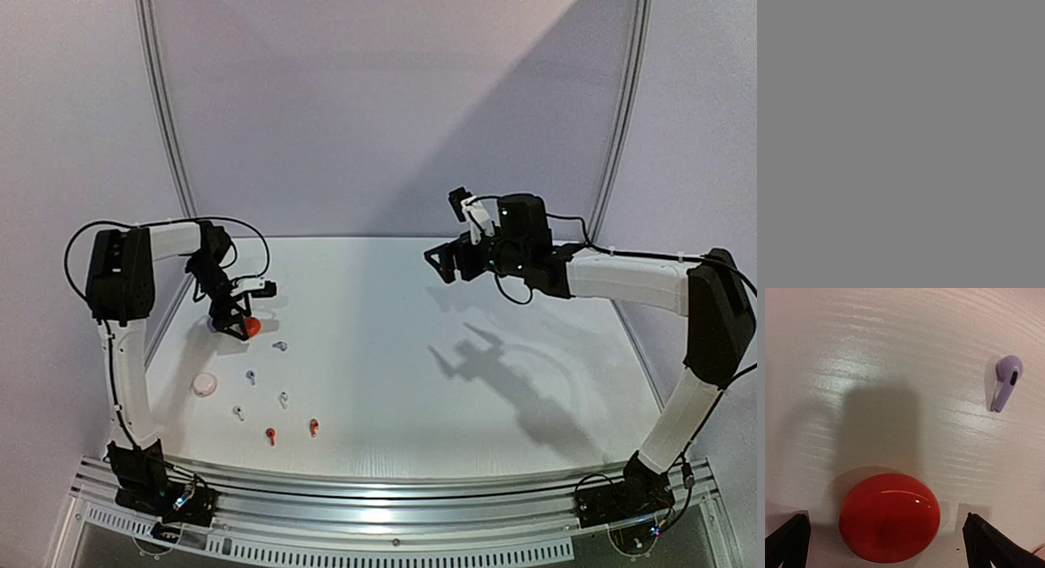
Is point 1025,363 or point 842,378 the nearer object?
point 842,378

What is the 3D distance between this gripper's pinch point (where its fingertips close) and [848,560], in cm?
3.9

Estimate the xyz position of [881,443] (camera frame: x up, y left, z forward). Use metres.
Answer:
(-0.007, 0.011, 0.094)

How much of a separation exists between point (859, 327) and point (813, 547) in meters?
0.12

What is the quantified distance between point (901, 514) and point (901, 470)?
2.3 centimetres

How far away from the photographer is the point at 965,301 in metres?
0.09

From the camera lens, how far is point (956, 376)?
0.320 ft

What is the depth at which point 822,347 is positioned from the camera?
82mm

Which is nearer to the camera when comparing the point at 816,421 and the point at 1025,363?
the point at 816,421

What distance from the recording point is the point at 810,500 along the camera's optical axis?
90 millimetres

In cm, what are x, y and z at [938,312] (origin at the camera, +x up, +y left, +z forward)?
(6.0, -1.9, 9.1)

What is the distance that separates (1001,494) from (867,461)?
88 millimetres

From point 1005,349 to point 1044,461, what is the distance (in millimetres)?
84

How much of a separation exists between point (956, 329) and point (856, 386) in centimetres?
6.0

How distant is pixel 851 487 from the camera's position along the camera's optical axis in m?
0.09

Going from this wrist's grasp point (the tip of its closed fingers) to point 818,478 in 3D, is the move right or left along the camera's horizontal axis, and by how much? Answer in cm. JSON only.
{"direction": "left", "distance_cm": 3.4}

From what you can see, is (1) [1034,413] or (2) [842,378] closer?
(2) [842,378]

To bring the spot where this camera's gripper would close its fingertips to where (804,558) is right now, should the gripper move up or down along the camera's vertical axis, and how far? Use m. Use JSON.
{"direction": "down", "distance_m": 0.019}

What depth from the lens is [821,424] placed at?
8.7 centimetres

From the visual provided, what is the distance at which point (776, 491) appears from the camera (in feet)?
0.28

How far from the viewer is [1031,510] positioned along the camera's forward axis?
12.5 centimetres

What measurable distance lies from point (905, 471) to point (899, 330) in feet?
0.23

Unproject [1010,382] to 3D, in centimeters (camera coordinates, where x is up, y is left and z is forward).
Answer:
(2.3, -5.5, 9.2)

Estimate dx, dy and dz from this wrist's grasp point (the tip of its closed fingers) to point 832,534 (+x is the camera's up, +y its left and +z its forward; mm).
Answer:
(-8, 30, 2)

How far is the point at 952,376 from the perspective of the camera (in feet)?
0.32
